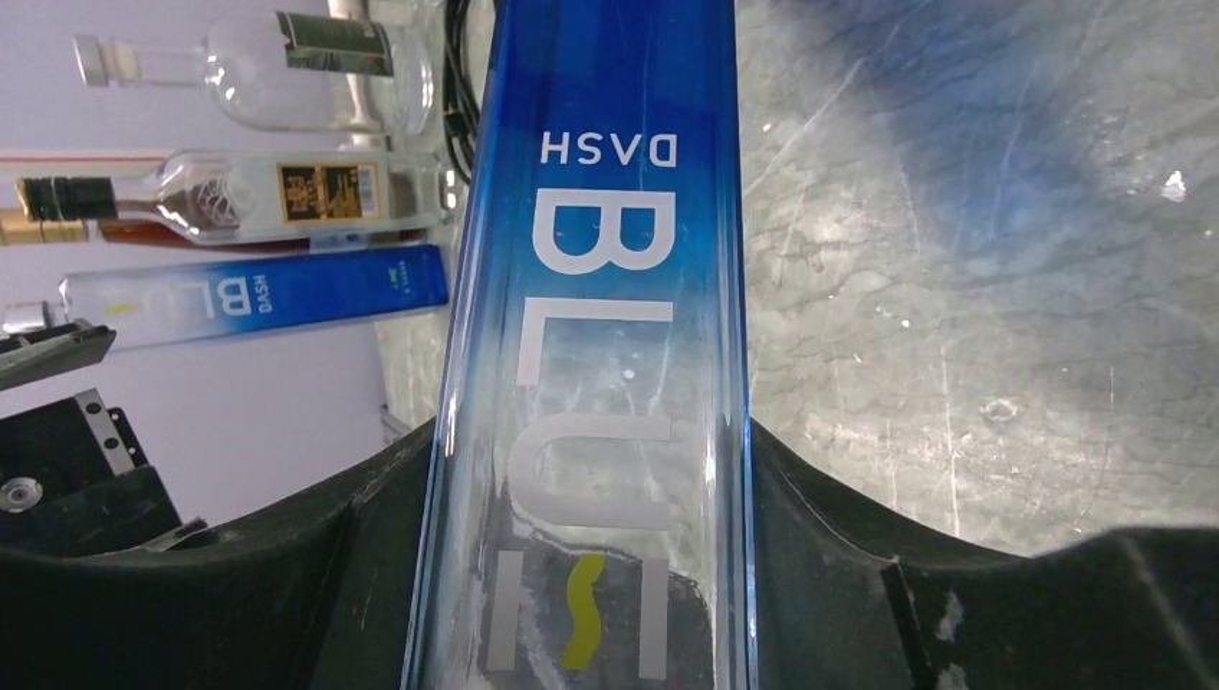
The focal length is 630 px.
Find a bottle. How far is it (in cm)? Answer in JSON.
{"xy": [289, 194], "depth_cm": 45.9}
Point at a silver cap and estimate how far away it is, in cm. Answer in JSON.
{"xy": [91, 63], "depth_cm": 42.6}
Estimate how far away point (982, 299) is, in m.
0.19
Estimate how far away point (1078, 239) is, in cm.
16.9
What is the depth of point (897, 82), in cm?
20.3
